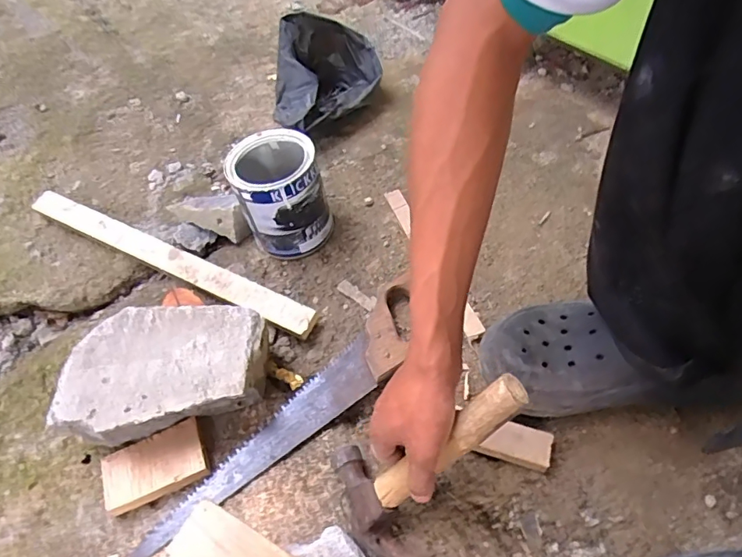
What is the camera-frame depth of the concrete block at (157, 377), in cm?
54.2
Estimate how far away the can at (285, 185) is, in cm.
65.4
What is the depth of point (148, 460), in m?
0.510
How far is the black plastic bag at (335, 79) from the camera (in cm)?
80.8
